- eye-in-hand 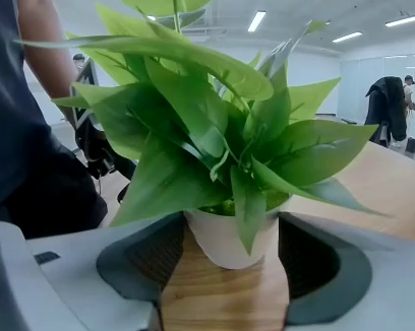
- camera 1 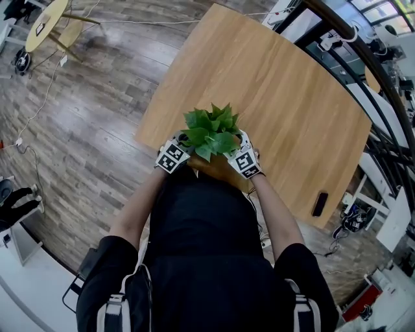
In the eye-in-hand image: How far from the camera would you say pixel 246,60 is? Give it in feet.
14.2
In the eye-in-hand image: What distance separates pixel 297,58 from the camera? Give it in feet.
12.7
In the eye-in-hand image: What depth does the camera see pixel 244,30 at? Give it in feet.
11.9
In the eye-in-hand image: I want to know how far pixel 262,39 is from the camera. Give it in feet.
12.4
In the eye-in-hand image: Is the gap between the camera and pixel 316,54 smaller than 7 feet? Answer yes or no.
No
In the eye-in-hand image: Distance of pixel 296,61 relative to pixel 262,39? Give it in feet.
4.8
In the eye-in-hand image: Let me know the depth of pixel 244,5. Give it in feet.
9.0
